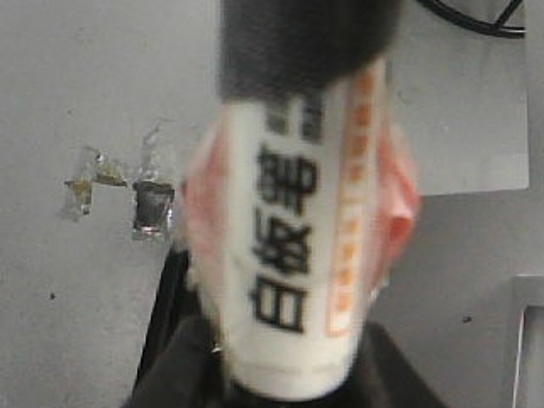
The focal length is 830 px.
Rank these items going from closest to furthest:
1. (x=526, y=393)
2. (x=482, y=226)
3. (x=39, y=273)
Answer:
(x=526, y=393)
(x=482, y=226)
(x=39, y=273)

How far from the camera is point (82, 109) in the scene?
1158 millimetres

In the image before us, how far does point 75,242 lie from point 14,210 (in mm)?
88

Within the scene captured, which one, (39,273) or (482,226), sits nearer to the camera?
(482,226)

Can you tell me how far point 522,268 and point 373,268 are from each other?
20.83 inches

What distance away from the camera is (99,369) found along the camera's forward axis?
106.4 centimetres

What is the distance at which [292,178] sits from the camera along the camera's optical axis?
0.082 m

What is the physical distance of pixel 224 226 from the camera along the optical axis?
0.093 meters

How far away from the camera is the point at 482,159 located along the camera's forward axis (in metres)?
1.317

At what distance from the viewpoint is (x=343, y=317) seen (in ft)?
0.299

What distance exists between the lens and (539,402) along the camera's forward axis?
53.1cm

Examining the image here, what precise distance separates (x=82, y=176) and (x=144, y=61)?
19.8 cm

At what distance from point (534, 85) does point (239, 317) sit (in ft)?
1.551

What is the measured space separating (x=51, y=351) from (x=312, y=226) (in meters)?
1.028

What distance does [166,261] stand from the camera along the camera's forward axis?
113.3 centimetres

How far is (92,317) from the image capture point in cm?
108.2

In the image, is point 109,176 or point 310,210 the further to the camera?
point 109,176

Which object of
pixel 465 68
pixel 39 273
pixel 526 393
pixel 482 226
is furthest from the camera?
pixel 465 68

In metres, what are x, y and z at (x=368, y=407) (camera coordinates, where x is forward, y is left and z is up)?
(0.092, -0.011, -0.023)

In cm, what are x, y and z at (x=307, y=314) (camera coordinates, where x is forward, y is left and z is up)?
(8.9, -0.4, -1.2)

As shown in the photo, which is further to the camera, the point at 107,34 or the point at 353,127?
the point at 107,34

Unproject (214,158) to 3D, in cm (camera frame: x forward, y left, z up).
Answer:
(9.3, 0.6, 0.5)

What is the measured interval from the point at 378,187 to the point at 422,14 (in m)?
1.318
